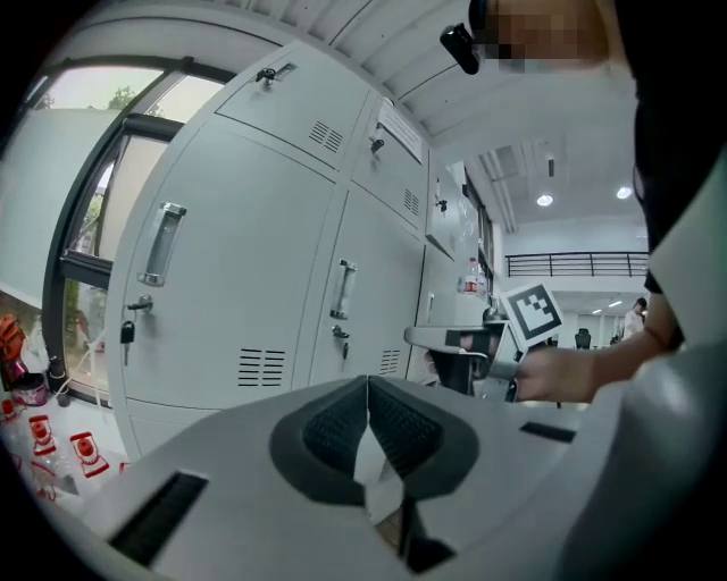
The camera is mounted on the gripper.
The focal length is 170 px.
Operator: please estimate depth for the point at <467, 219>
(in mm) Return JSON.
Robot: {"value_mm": 889}
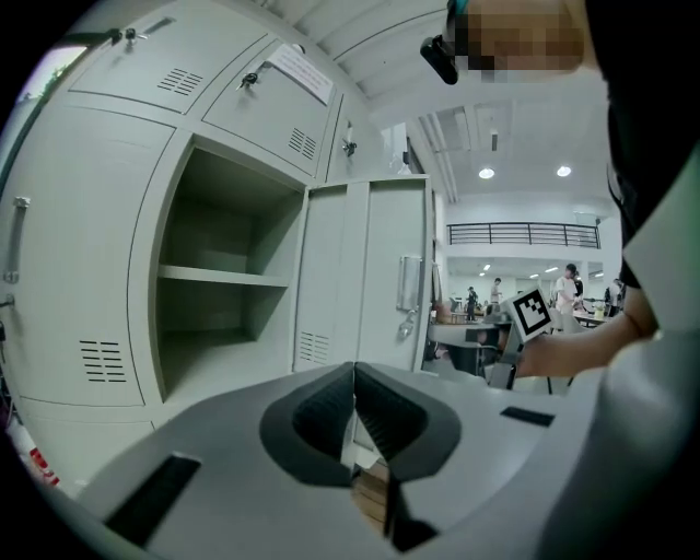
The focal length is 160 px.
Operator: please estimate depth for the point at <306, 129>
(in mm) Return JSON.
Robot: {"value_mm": 312}
